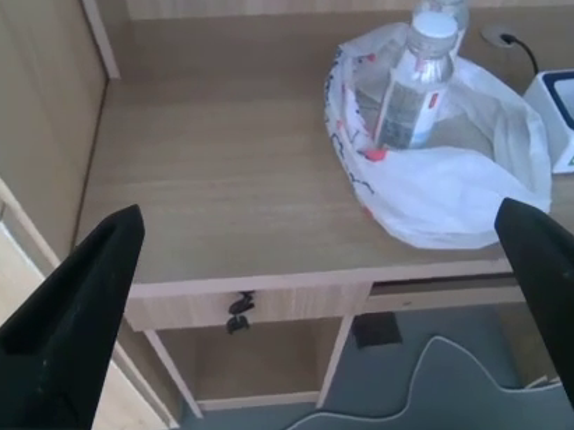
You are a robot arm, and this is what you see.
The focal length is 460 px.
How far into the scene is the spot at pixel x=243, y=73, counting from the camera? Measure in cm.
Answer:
62.3 cm
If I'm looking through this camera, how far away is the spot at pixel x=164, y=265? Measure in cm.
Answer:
44.4 cm
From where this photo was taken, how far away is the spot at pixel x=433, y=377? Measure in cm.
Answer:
104.1 cm
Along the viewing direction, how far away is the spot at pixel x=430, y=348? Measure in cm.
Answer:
107.8 cm
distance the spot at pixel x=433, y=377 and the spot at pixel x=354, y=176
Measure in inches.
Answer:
29.2 in
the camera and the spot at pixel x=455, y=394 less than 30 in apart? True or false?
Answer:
false
